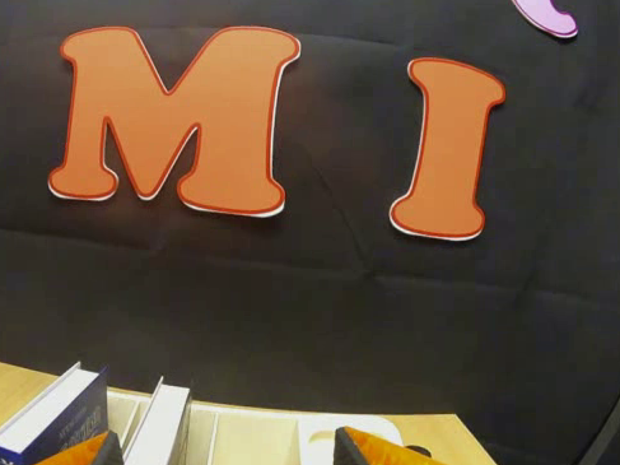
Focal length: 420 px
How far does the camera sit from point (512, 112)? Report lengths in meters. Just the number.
0.61
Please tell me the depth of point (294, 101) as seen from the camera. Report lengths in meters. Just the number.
0.59
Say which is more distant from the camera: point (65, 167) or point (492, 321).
point (492, 321)
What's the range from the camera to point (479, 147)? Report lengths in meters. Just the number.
0.61
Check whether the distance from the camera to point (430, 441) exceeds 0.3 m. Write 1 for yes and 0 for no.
1
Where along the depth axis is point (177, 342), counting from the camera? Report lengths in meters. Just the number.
0.63
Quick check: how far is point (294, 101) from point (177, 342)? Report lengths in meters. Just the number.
0.48
